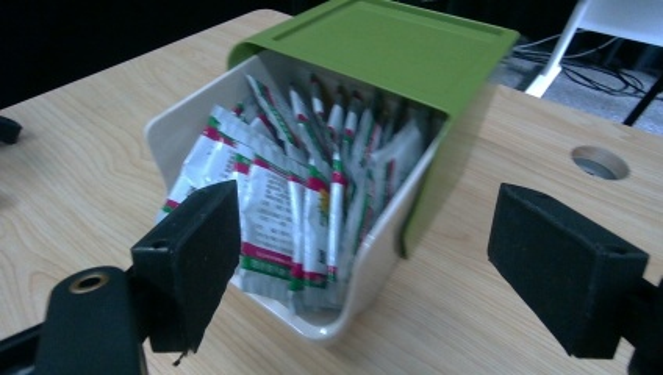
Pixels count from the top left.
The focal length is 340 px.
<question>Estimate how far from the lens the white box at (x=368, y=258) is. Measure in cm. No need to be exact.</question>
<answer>That's 14 cm.</answer>
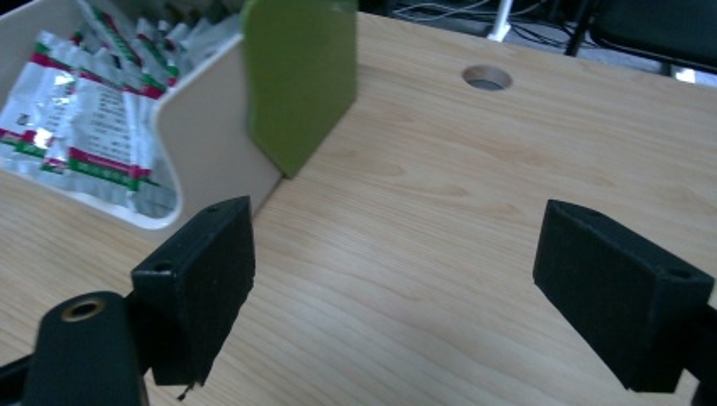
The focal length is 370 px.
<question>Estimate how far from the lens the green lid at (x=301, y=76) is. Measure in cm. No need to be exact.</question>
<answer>That's 24 cm.</answer>
